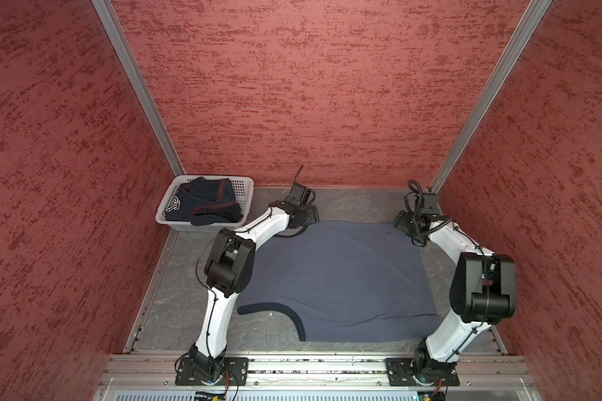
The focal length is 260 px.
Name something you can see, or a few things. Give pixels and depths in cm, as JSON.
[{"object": "aluminium base rail frame", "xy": [502, 372], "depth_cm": 77.2}]
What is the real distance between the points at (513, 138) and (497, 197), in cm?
19.6
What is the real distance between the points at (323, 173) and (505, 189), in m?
0.681
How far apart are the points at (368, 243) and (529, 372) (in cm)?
60.2
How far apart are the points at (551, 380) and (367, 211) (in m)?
0.752
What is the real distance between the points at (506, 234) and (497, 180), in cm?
18.9
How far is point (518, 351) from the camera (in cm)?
80.2
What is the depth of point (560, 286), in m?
0.670
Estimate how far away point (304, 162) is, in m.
1.154
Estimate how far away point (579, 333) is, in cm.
62.5
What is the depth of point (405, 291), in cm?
93.1
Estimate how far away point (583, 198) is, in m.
0.619
